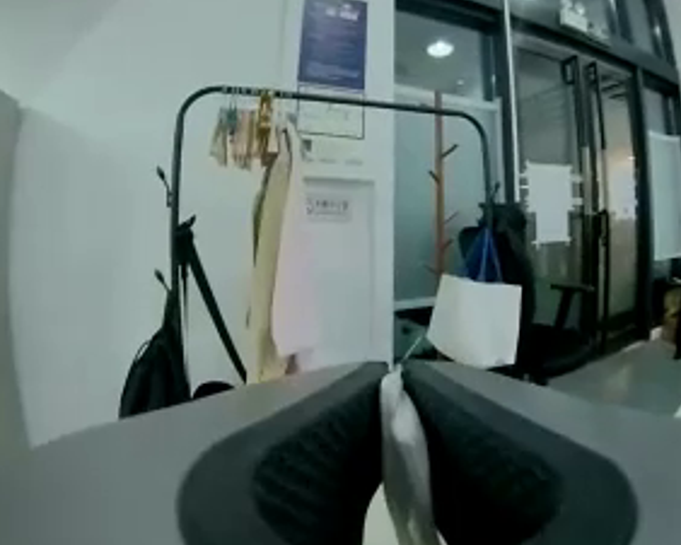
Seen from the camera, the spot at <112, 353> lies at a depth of 1.356 meters.
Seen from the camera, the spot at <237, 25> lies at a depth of 1.280 meters.
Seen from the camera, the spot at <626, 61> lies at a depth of 2.296 meters.
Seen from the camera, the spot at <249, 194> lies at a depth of 1.398 meters.
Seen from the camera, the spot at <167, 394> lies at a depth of 0.997 meters.
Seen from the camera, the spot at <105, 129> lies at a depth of 1.225 meters.
